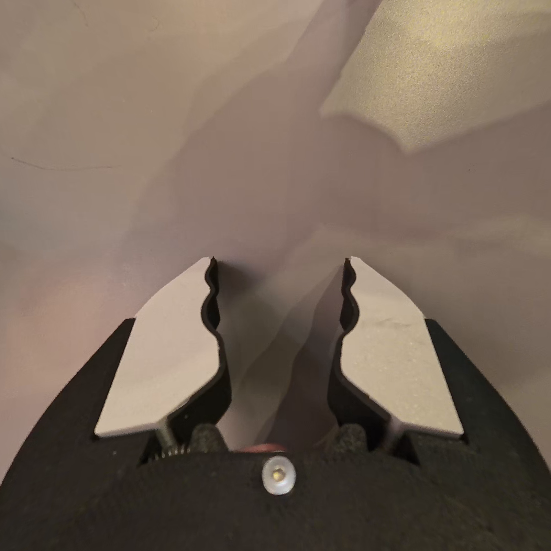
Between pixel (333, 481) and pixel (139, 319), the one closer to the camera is pixel (333, 481).
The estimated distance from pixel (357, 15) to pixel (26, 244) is 227 mm.
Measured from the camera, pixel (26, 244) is 150 mm away.
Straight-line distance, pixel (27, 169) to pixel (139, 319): 134 mm.
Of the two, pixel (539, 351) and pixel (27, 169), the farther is pixel (27, 169).
